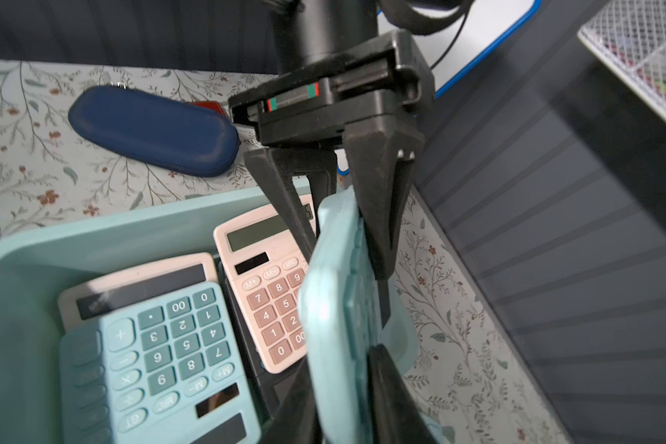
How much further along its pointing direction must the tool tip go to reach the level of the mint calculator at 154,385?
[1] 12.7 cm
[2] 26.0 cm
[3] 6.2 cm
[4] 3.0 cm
[3]
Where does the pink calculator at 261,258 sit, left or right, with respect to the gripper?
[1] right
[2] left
[2]
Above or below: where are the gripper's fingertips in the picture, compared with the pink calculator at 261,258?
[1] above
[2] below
[2]
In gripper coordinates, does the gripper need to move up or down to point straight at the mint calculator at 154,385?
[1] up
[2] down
[2]
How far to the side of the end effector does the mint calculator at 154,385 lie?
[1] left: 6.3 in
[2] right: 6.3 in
[1]
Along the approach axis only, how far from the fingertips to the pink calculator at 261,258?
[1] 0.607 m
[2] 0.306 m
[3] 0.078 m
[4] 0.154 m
[4]
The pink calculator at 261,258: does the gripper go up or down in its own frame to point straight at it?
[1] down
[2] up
[1]
